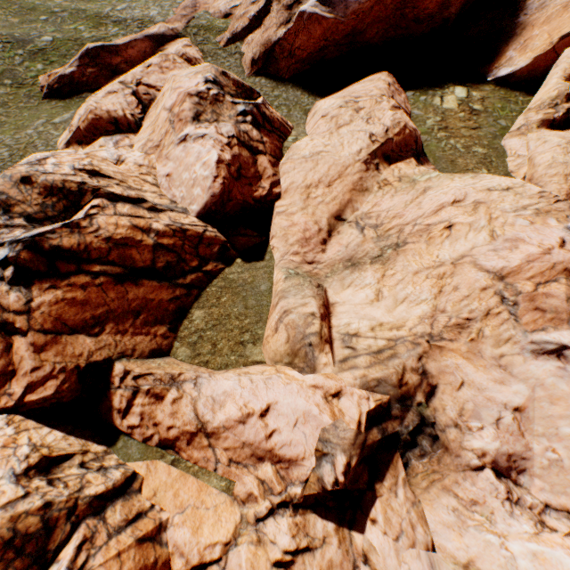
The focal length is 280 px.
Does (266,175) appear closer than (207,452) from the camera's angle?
No

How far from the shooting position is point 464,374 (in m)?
13.6

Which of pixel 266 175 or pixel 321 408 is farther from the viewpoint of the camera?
pixel 266 175

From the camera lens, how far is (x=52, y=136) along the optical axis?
86.7 ft

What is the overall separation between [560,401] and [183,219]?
71.2 feet

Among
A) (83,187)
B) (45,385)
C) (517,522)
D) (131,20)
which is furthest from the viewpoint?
(131,20)

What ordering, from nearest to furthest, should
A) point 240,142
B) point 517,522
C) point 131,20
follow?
point 517,522
point 240,142
point 131,20

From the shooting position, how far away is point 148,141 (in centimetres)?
2394

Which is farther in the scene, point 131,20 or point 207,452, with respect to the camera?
point 131,20

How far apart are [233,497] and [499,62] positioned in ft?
153

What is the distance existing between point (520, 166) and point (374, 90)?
14.3 metres

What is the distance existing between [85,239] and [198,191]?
24.8ft

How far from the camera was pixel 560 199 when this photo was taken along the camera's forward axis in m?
14.1

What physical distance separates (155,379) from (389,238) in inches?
616

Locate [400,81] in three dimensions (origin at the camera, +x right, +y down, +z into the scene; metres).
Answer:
(12.82, -22.63, 31.69)

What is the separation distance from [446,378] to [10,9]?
66114 mm

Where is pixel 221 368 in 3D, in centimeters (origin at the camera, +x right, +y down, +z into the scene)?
(-363, 475, 1627)

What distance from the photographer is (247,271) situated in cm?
1948

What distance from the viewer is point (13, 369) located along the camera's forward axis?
43.9 feet

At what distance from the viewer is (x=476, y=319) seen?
1397 centimetres

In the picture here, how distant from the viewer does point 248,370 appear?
50.5 ft

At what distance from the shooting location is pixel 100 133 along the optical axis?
81.7 ft

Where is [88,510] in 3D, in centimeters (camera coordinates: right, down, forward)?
(-759, 873, 1102)
